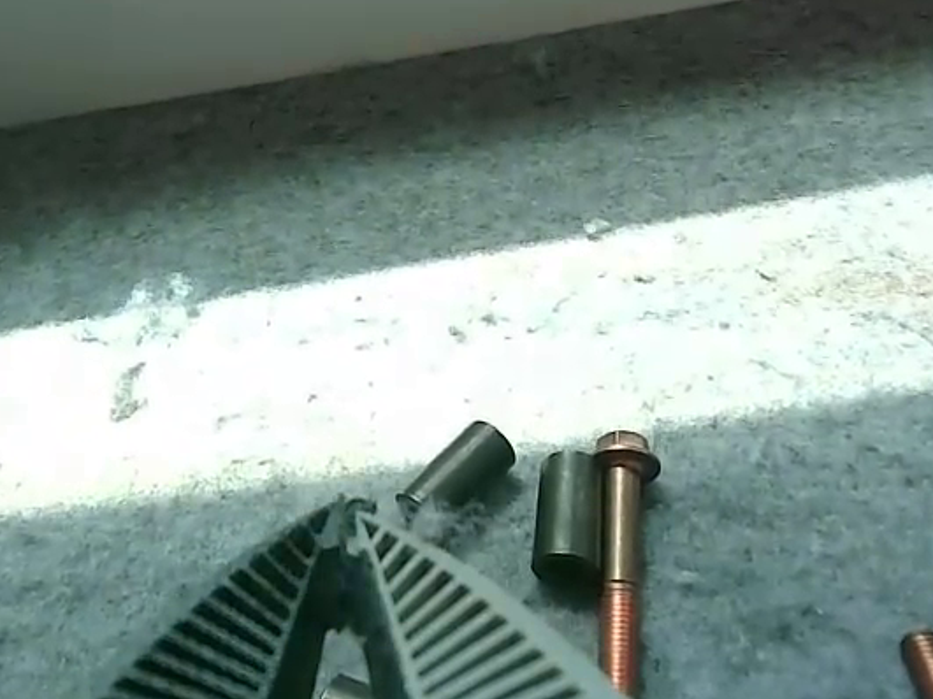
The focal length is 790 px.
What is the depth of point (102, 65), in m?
0.42
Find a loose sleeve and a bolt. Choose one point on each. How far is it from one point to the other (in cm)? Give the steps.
Loose sleeve: at (459, 466), depth ≈ 22.6 cm
Bolt: at (621, 557), depth ≈ 20.8 cm
Gap in the image plane ≈ 4.6 cm
Depth gap = 22.6 - 20.8 = 1.8 cm
Distance = sqrt(gap in the image plane^2 + depth gap^2) = sqrt(4.6^2 + 1.8^2) = 4.9 cm
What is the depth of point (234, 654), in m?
0.10
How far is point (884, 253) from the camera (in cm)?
28.6
